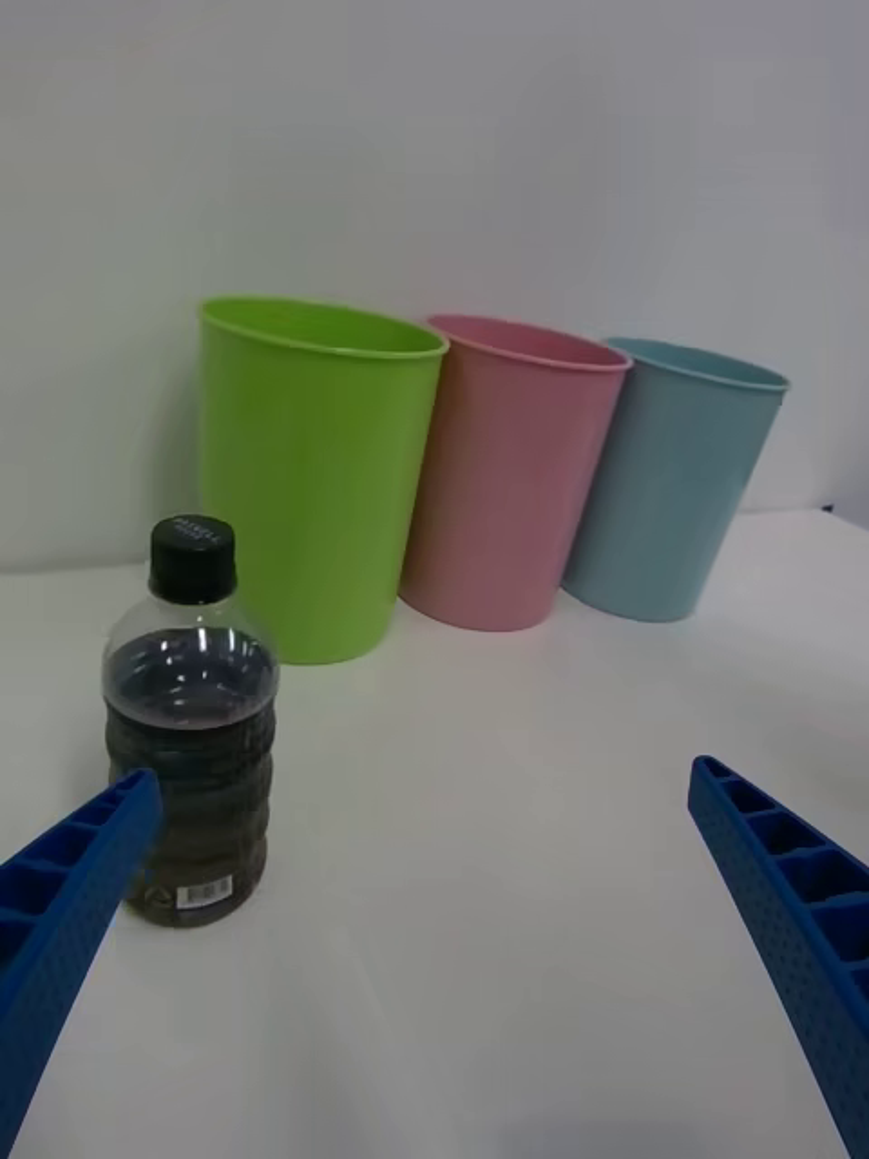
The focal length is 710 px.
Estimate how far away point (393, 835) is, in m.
0.383
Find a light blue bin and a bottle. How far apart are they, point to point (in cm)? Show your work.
Light blue bin: at (679, 448), depth ≈ 58.9 cm
Bottle: at (181, 681), depth ≈ 26.2 cm
Difference in the image plane ≈ 33.3 cm
Depth difference = 58.9 - 26.2 = 32.7 cm
Total distance = √(difference in the image plane² + depth difference²) = √(33.3² + 32.7²) = 46.7 cm
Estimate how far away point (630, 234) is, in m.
0.649
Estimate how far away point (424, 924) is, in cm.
33.4
